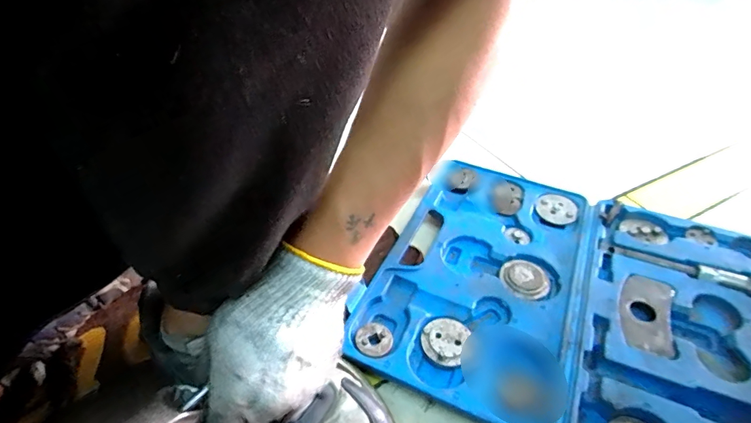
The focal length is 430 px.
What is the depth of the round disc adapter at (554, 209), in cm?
56.6
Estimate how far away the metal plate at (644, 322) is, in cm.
43.6
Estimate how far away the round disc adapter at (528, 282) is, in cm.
47.2
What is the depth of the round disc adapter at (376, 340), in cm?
41.5
